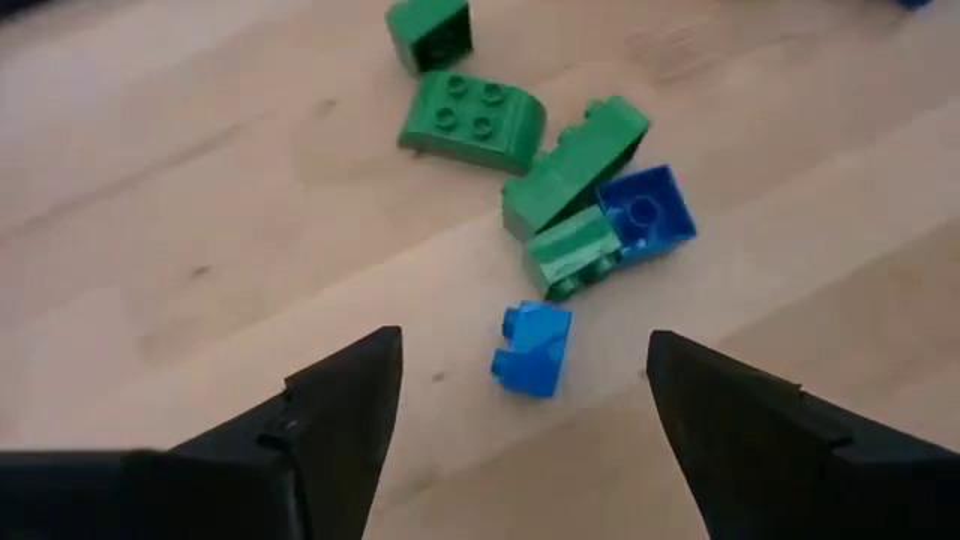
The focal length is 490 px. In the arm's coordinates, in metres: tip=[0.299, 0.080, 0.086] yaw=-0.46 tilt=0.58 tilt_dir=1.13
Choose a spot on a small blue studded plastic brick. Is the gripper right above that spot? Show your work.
Small blue studded plastic brick: pixel (533, 348)
Where the gripper would land: (516, 370)
Offset right in the picture ~ 0.006 m
Offset up in the picture ~ 0.008 m
Picture right, in the arm's axes = (cos(yaw), sin(yaw)) = (cos(-0.46), sin(-0.46)) = (0.896, -0.444)
Picture up, in the arm's axes = (-sin(yaw), cos(yaw)) = (0.444, 0.896)
Move = offset right * picture right + offset up * picture up = 0.006 * (0.896, -0.444) + 0.008 * (0.444, 0.896) = (0.009, 0.005) m
Target = tip + move = (0.299, 0.080) + (0.009, 0.005) = (0.308, 0.085) m
Distance to move = sqrt(0.009**2 + 0.005**2) = 0.010 m
Lined up (within 0.02 m)? 0.010 < 0.02, so yes
